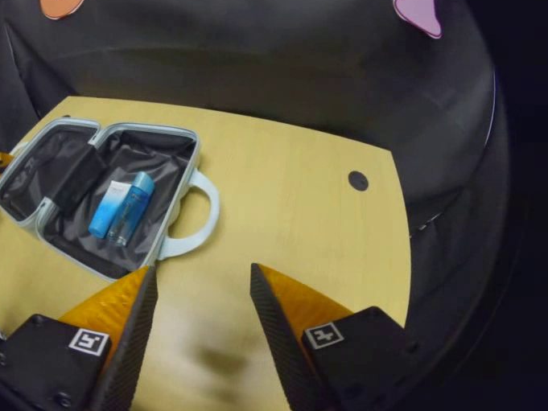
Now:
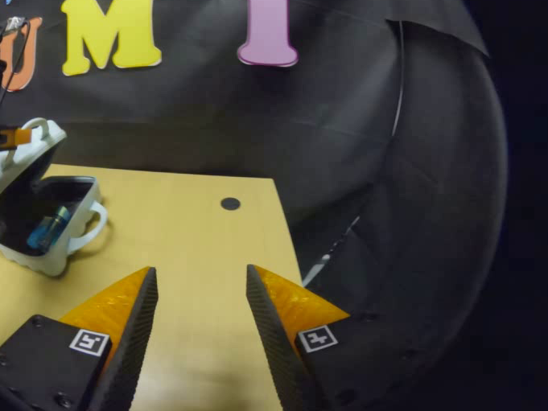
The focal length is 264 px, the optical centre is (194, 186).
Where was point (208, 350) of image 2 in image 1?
hidden
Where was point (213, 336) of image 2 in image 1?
hidden
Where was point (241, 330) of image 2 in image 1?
hidden
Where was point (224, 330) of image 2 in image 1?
hidden
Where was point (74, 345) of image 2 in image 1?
on the gripper
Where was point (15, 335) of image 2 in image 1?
on the gripper
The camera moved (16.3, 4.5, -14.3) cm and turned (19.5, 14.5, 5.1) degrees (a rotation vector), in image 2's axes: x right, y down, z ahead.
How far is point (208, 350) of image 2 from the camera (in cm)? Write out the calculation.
Same point in image 1: hidden, so can't triangulate
Estimated depth ~ 36.9 cm
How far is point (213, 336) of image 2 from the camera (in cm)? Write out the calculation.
Same point in image 1: hidden, so can't triangulate
Estimated depth ~ 39.5 cm
